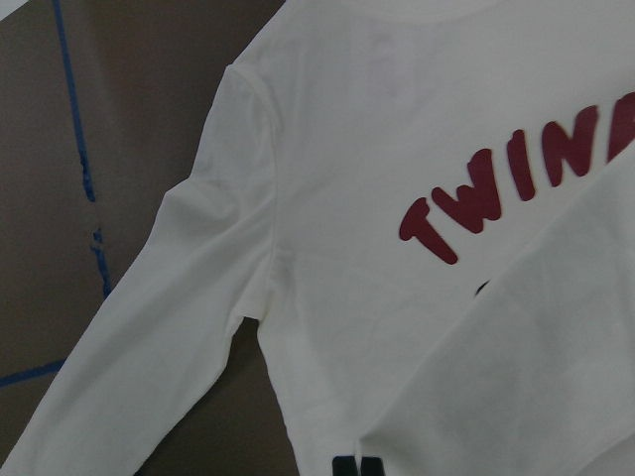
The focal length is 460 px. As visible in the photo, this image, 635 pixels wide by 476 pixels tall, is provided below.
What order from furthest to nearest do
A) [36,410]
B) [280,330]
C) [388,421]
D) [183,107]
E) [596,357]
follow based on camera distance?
[36,410]
[183,107]
[280,330]
[596,357]
[388,421]

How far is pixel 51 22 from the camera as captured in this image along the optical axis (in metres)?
0.496

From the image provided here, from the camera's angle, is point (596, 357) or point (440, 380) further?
point (596, 357)

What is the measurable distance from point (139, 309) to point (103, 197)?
11.8 centimetres

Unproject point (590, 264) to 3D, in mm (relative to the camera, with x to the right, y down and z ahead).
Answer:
(133, 14, 224)

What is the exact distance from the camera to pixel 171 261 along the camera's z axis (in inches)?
15.78

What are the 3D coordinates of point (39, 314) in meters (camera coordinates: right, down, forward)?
(-0.283, 0.079, 0.463)

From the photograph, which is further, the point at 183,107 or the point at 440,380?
the point at 183,107

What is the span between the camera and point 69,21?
1.588 feet

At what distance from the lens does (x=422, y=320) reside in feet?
1.026

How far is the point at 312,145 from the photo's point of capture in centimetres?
35.9

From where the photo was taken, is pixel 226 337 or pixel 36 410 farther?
pixel 36 410

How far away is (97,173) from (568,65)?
1.342 ft

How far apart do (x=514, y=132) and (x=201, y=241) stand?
0.256 m

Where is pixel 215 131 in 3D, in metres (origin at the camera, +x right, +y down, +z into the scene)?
(-0.089, -0.091, 0.397)

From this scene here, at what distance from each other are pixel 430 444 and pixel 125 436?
12.32 inches

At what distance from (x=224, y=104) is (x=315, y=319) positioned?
199mm

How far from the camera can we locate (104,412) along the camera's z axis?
1.360ft

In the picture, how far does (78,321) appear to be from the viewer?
44.1cm

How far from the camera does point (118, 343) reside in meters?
0.415

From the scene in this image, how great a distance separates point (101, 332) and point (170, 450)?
124 millimetres

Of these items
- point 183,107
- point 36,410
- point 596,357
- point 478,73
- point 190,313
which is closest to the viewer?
point 596,357

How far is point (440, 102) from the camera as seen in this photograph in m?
0.323
